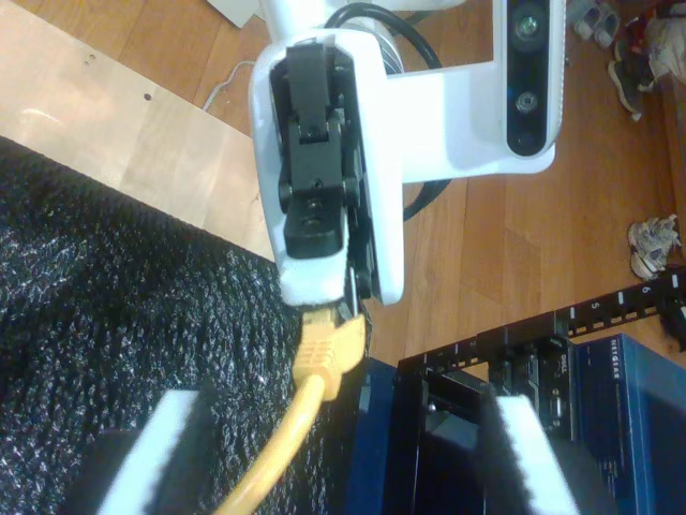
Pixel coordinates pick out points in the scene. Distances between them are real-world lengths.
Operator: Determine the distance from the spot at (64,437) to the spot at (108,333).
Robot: 7.8 centimeters
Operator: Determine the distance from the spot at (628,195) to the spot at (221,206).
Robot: 290.8 centimeters
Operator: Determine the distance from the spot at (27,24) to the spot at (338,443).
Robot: 49.2 centimeters
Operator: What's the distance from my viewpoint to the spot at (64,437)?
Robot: 44.5 centimeters
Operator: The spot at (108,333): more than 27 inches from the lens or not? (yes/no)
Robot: no
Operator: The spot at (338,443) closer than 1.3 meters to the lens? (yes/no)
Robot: yes
